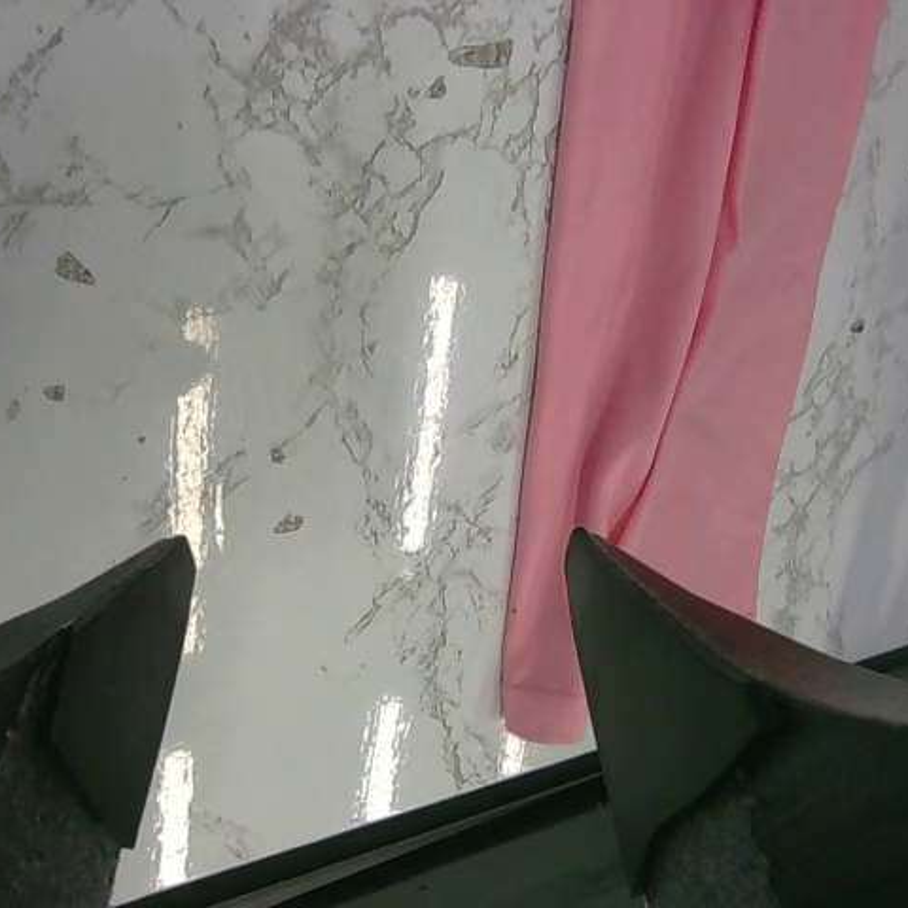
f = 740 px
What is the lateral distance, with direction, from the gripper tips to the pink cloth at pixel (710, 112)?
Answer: 13.5 centimeters to the right
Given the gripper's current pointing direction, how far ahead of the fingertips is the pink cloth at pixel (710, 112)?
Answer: Around 21.7 centimeters
